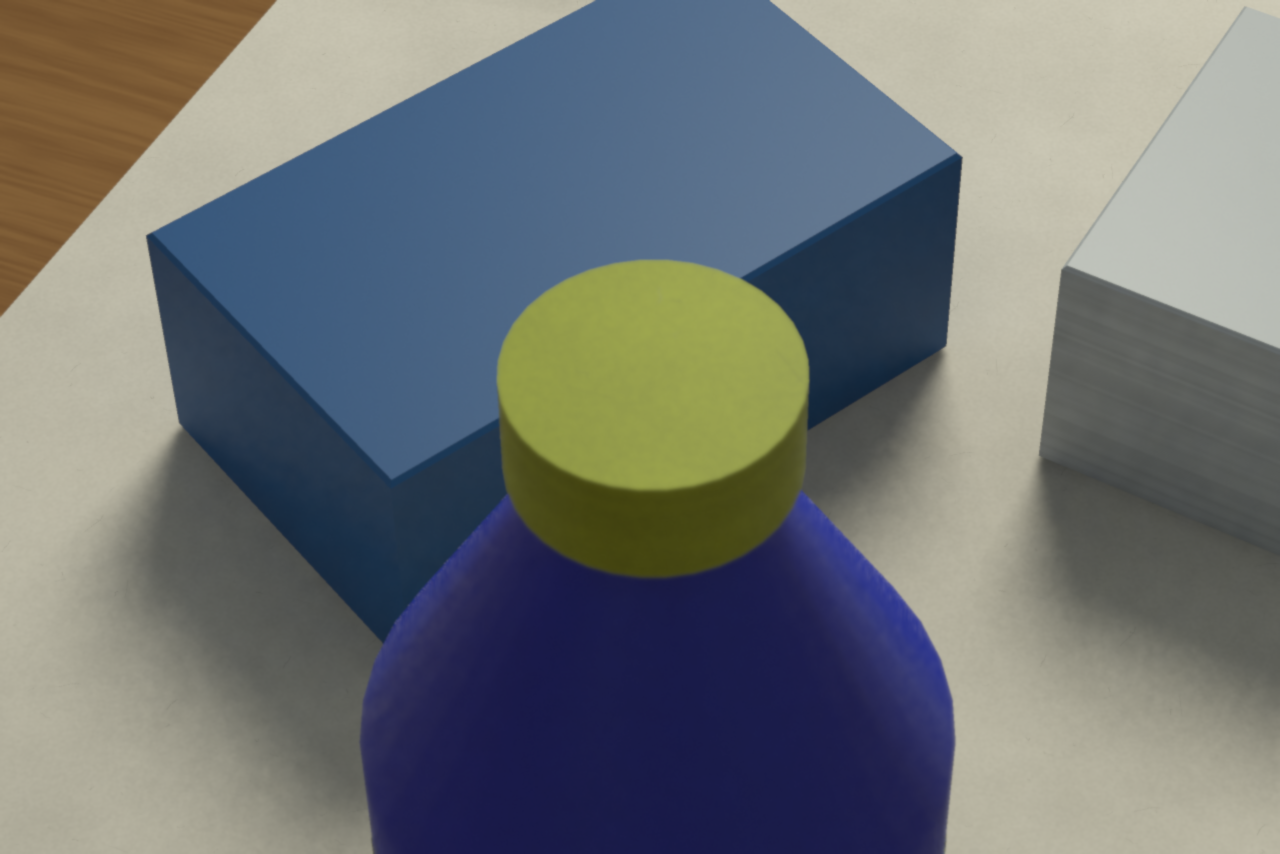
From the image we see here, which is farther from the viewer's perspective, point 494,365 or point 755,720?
point 494,365

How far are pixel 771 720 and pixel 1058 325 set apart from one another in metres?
0.211

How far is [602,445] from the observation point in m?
0.307

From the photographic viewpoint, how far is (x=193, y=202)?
1.950ft

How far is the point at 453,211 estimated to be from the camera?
1.723 feet

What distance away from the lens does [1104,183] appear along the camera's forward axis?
595 millimetres

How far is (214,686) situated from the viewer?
521 millimetres

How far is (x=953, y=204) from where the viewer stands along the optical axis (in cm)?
54.0

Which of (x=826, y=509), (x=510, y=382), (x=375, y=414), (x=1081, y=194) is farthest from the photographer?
(x=1081, y=194)

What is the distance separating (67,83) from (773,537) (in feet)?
4.635

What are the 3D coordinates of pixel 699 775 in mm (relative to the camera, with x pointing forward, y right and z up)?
(326, 6, -35)

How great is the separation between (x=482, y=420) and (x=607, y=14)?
9.4 centimetres

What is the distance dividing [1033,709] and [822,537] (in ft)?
0.621

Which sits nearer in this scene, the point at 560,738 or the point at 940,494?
the point at 560,738

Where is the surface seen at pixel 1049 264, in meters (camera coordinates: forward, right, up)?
(0.581, 0.073, 0.029)

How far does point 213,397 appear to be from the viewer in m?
0.535

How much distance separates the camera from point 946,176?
534 millimetres
